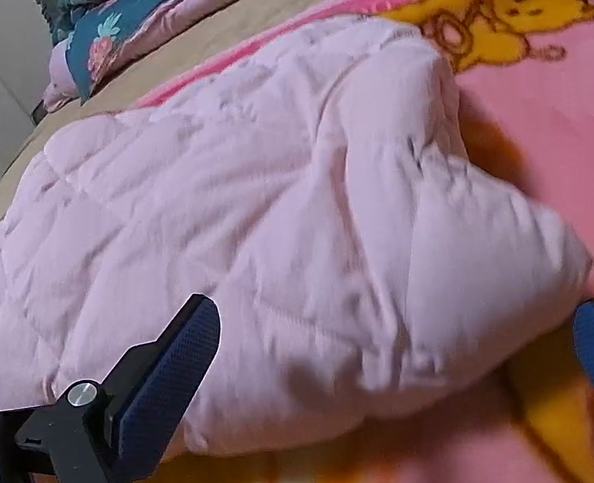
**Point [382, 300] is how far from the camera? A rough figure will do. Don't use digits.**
Fourteen centimetres.

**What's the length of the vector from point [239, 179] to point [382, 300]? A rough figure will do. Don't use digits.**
Eight centimetres.

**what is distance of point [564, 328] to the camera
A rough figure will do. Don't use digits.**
Sixteen centimetres.

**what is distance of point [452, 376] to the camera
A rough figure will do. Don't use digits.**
Thirteen centimetres.

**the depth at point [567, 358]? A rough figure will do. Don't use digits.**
Fifteen centimetres.

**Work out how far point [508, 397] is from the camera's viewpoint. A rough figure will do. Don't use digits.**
Sixteen centimetres.

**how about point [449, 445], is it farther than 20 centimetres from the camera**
No.

